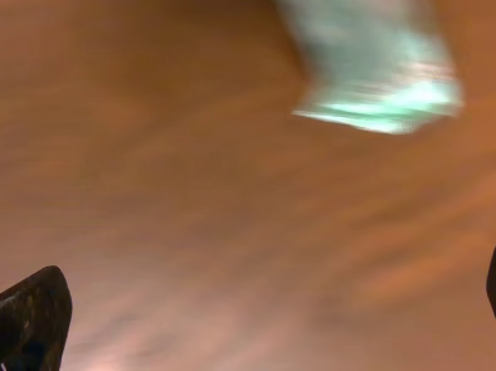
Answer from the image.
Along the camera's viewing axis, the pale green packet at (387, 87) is 18.3 cm out.
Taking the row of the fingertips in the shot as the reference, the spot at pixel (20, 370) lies below it.
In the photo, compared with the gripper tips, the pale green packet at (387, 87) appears higher.
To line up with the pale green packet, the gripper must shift right.
